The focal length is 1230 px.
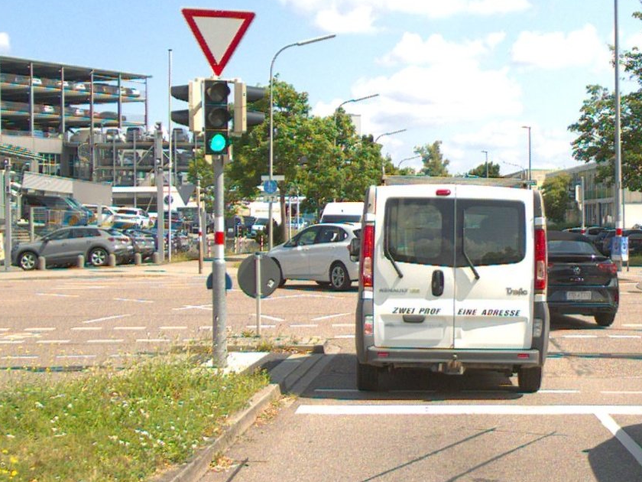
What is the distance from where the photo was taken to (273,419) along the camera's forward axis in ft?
33.6

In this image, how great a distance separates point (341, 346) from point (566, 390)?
5.69 m

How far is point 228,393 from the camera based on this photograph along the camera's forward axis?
10.3 metres

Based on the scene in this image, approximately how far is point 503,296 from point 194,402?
3115mm

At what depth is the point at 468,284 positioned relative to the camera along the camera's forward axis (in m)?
11.2

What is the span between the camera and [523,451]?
8.48 m

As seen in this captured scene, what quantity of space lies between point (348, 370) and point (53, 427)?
566cm

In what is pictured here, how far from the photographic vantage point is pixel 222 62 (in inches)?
563

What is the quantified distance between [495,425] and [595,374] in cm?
416

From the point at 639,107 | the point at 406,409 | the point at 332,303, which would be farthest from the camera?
the point at 639,107

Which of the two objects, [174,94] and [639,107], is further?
[639,107]

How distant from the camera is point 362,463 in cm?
828

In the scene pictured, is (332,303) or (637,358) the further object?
(332,303)

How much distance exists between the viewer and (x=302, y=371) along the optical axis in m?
14.0

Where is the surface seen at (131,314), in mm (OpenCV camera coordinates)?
(-3408, 1272, 22988)

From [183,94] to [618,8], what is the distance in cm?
3473

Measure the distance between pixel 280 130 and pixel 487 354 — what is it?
44.9m

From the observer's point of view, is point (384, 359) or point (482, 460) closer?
point (482, 460)

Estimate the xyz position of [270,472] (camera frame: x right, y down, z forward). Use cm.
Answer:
(-32, 143, 813)

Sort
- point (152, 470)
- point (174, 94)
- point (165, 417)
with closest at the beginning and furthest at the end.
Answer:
point (152, 470), point (165, 417), point (174, 94)

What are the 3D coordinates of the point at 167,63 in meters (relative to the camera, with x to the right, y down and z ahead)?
(-1.70, -1.89, 14.19)

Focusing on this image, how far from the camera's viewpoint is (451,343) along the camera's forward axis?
36.8 feet

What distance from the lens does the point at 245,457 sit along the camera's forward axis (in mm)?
8526
